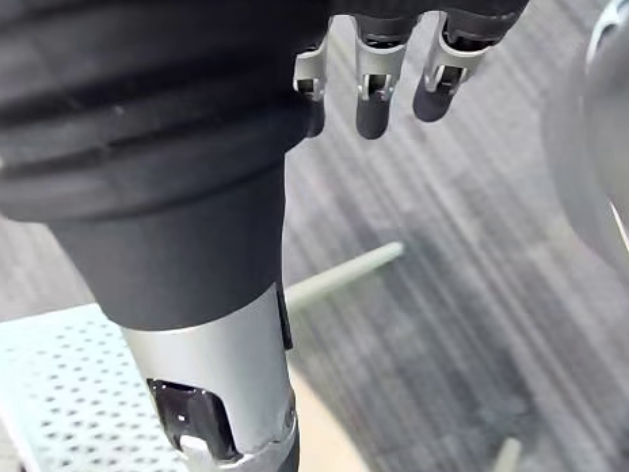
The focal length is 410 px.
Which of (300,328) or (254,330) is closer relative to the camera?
(254,330)

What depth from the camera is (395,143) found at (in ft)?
2.177

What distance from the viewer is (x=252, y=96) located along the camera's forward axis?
0.055 meters

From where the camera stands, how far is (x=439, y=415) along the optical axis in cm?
68.4

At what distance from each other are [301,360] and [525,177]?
510 mm

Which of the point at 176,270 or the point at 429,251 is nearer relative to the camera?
the point at 176,270

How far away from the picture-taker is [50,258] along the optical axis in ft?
4.138

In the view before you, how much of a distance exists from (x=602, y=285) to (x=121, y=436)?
1.890 ft

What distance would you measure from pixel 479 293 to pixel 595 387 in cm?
18.3

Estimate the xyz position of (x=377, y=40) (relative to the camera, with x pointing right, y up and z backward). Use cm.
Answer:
(2.1, 6.7, -13.8)

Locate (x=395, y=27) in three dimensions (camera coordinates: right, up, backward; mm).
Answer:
(26, 66, -129)

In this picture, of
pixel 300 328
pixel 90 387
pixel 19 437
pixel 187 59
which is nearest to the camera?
pixel 187 59

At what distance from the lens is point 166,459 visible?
12.00 inches

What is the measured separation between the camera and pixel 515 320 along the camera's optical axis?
23.97 inches

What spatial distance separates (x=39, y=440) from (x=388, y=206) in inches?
21.54

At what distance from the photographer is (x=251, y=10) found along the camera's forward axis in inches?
1.93

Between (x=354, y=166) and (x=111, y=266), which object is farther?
(x=354, y=166)

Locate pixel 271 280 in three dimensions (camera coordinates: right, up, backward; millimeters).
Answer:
(-7, -8, -73)

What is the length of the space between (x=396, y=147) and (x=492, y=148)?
0.466 ft

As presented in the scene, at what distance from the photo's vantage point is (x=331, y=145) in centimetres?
72.0

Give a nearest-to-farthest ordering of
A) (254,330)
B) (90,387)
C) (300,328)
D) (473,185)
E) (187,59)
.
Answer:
1. (187,59)
2. (254,330)
3. (90,387)
4. (473,185)
5. (300,328)

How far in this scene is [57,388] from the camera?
0.282 m

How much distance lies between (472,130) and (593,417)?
423mm
